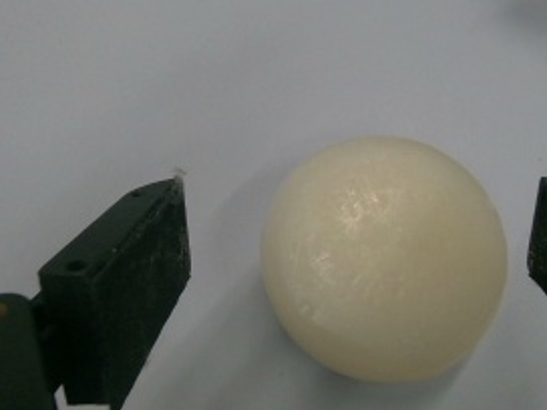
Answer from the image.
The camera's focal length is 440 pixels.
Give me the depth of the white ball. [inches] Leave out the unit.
4.2
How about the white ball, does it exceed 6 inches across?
No
